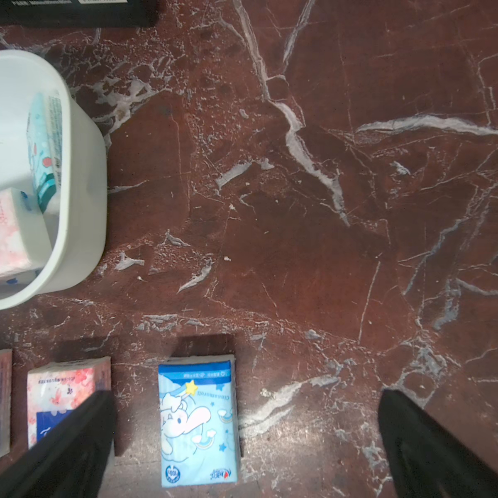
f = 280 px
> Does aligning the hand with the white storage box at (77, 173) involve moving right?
No.
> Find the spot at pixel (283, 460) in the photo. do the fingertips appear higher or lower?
Higher.
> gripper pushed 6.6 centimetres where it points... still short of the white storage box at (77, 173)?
Yes.
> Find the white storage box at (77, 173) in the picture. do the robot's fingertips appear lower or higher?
Lower.
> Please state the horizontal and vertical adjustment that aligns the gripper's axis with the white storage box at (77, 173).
Left: 11.4 centimetres / up: 4.4 centimetres.
